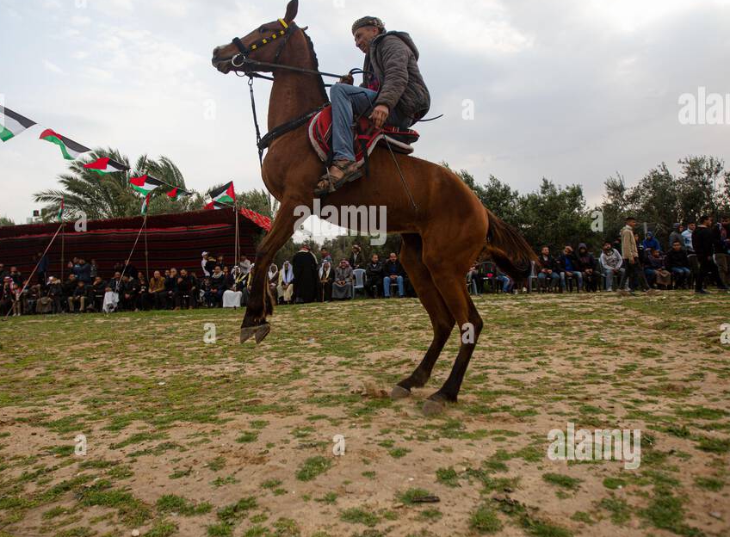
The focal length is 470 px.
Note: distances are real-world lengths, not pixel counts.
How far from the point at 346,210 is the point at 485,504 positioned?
11.2ft

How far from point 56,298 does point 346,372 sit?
71.7 feet

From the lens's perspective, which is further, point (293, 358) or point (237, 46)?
point (293, 358)

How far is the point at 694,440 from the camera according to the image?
341 centimetres

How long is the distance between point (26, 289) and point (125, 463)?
80.3 feet

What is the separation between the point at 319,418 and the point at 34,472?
219cm

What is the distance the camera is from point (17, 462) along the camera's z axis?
11.3 feet

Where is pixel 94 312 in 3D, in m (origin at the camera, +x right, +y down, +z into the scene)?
(-12.66, 2.05, 21.27)

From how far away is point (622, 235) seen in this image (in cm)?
1710

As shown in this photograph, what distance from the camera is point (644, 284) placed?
762 inches

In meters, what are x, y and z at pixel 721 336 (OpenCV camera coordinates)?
(4.76, 0.91, 6.62)

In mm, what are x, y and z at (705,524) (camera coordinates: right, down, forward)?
(1657, 1252, 2422)

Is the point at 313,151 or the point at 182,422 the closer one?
the point at 182,422

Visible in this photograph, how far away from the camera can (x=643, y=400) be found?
4.40m

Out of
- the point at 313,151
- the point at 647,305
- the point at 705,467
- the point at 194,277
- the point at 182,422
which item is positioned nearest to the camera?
the point at 705,467

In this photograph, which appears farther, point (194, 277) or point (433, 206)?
point (194, 277)

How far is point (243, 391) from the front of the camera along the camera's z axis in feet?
17.4

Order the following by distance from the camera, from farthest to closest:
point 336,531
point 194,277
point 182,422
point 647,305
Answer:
1. point 194,277
2. point 647,305
3. point 182,422
4. point 336,531

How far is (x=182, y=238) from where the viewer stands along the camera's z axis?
25.8 m

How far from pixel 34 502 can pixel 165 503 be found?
882mm

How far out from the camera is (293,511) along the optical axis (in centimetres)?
265

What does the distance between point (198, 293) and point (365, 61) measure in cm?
1784

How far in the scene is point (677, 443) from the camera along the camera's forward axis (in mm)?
3379
